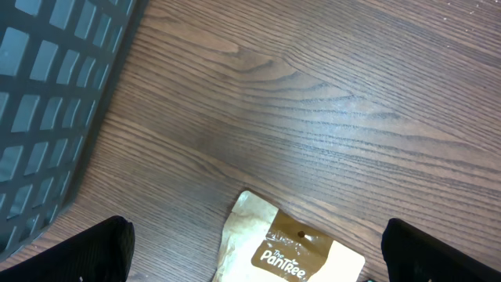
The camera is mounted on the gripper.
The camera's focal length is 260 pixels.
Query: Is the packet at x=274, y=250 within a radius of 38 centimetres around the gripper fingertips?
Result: Yes.
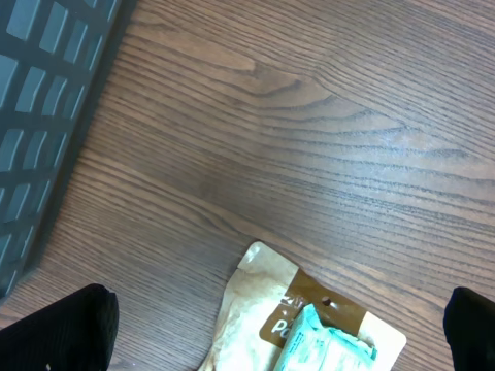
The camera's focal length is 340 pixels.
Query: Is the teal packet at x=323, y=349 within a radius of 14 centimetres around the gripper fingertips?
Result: No.
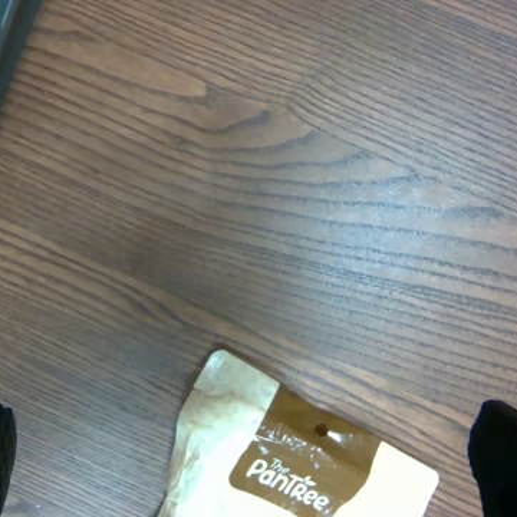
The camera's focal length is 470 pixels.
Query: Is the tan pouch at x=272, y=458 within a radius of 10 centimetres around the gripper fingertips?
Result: No.
